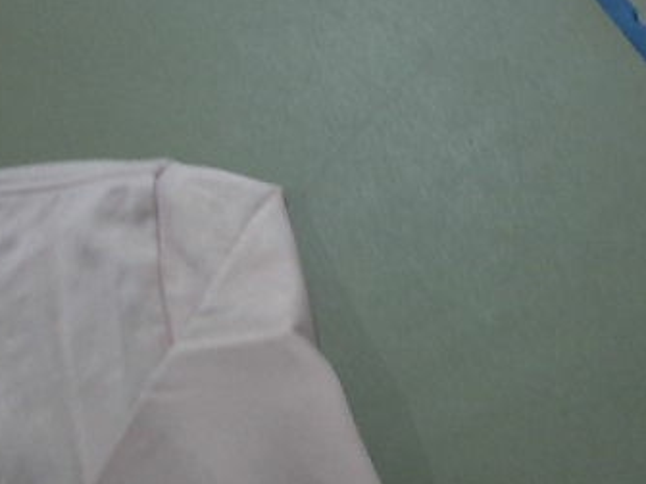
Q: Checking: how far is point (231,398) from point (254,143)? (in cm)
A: Around 9.5 cm, point to point.
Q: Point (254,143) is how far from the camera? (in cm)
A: 32.3 cm from the camera.
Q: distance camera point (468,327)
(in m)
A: Depth: 0.282 m.
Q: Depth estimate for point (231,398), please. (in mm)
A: 279 mm from the camera.
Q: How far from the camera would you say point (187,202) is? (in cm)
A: Maybe 31.4 cm.
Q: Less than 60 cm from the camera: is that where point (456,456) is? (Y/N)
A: Y
